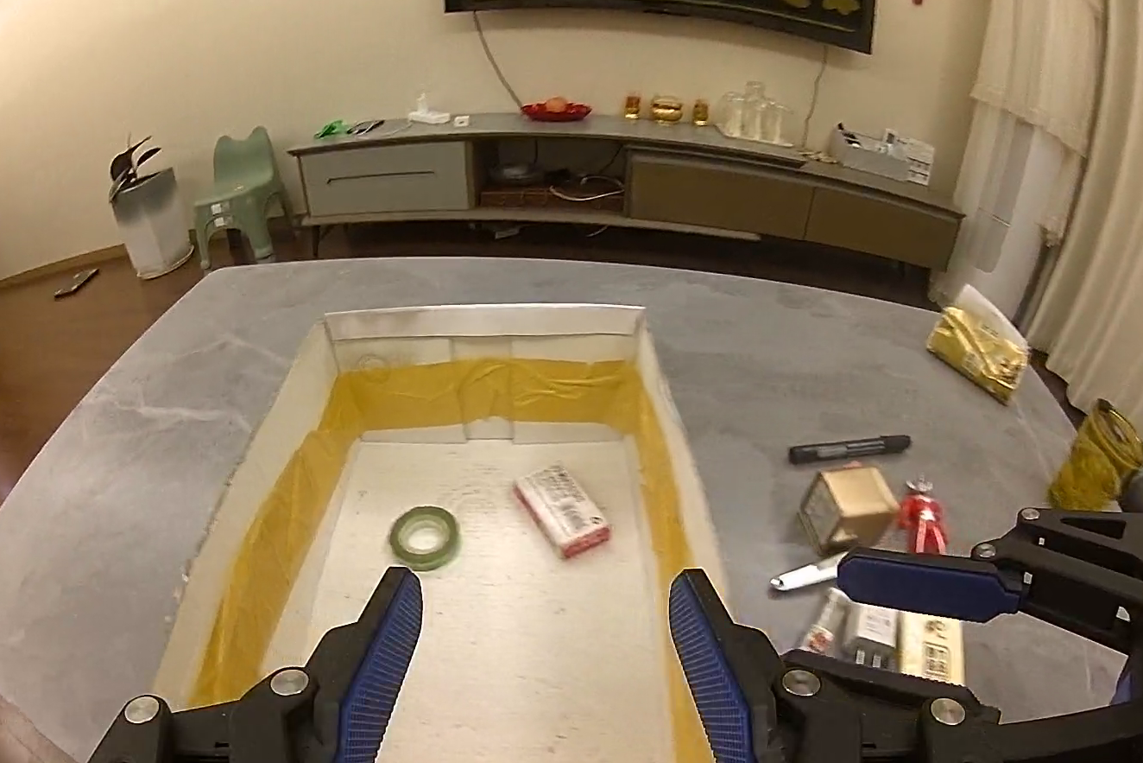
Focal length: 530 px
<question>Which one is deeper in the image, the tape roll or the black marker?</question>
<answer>The black marker</answer>
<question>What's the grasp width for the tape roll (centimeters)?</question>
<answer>4.7 centimeters</answer>
